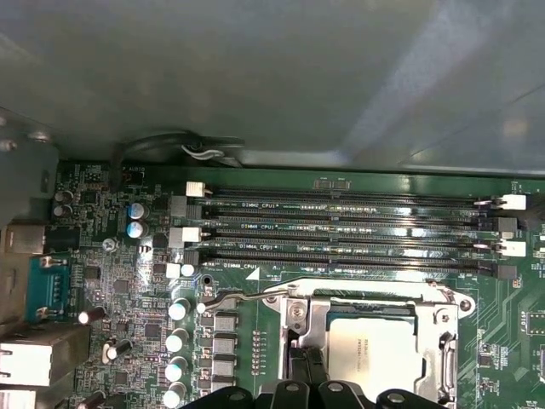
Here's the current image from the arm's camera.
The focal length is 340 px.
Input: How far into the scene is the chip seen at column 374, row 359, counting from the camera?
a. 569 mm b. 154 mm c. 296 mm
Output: b
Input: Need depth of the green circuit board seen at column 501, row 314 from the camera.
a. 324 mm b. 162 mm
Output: b
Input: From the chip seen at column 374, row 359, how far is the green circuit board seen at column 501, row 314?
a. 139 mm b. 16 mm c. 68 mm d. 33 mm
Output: c
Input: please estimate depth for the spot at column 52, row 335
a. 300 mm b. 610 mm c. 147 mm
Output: c
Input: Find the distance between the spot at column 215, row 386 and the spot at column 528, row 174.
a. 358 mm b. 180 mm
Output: b
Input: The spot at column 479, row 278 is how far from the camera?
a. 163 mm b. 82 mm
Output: a
